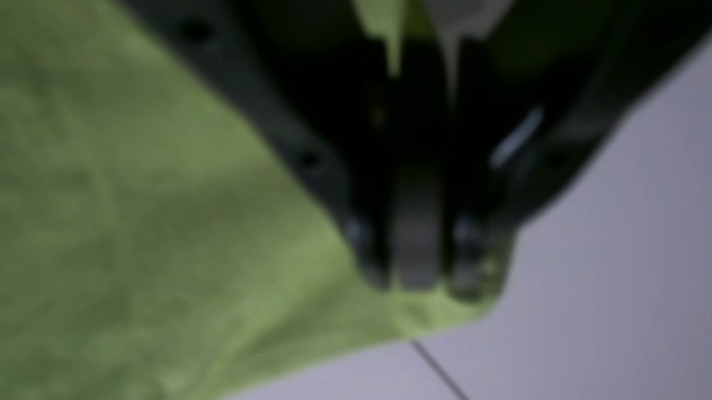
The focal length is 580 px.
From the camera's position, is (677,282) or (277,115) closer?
(277,115)

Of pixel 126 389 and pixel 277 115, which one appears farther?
pixel 126 389

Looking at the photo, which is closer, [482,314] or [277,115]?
[277,115]

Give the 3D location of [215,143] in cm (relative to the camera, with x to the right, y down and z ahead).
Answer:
(-4.5, -1.8, 19.3)

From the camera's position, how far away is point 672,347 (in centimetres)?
20.7

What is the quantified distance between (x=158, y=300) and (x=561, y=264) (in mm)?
138

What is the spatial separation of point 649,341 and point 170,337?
0.17 meters

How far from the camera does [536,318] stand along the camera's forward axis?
20.5 centimetres

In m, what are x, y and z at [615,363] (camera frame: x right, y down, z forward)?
(0.096, 0.061, 0.208)

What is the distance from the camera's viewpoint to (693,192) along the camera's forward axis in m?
0.20

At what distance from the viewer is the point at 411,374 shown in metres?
0.21

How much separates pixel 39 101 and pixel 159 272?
0.204ft

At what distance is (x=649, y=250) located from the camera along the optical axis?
20.0cm

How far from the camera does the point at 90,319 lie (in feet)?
0.67

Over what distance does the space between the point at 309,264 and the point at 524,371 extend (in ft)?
0.29

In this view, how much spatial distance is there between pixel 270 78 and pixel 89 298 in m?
0.16

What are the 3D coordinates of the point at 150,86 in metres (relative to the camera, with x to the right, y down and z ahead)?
(-0.063, -0.035, 0.191)

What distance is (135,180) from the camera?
197 millimetres

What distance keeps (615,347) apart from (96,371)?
177mm

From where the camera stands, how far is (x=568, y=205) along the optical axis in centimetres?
19.7

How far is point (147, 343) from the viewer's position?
8.08 inches
